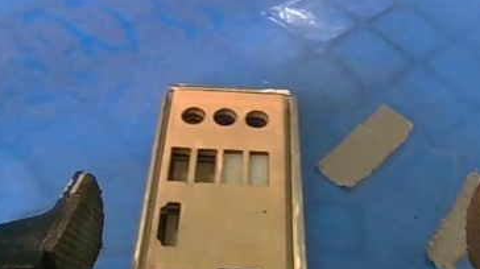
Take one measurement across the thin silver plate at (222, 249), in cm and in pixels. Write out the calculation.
Real size ≈ 5.0 cm
Edges: (134, 260), (305, 251)
Size in the image = √((305 - 134)² + (260 - 251)²) = 171 px
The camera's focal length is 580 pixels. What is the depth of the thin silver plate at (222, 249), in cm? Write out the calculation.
Depth = focal length × real size / size in the image = 580 × 5.0 / 171 = 17.0 cm
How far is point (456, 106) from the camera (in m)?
0.237
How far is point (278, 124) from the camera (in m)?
0.205
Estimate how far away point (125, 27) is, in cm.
24.9
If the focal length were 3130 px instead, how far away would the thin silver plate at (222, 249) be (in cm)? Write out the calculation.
Depth = focal length × real size / size in the image = 3130 × 5.0 / 171 = 91.5 cm
